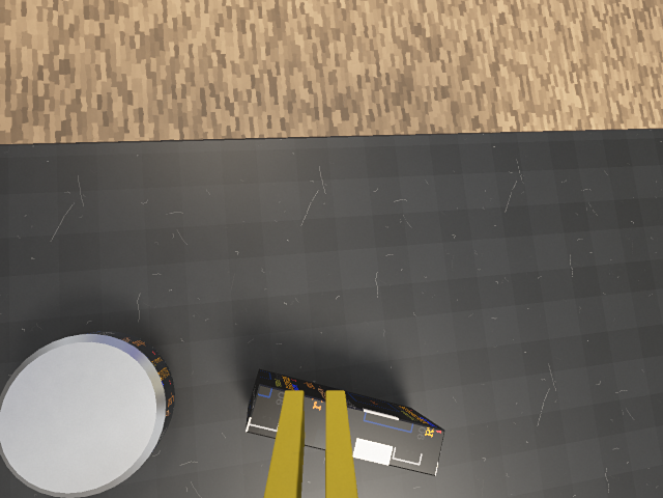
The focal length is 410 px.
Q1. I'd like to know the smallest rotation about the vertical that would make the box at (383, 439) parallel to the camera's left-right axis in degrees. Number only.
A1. 15

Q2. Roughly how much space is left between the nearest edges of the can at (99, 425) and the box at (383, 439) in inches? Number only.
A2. 1.8

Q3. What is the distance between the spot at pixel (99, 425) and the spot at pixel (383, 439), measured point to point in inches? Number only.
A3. 6.0

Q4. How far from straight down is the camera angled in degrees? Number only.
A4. 13

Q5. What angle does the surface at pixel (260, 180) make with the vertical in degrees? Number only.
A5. 90

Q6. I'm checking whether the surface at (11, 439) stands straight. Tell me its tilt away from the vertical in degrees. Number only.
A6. 90

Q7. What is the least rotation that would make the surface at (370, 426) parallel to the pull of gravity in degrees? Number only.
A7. 90

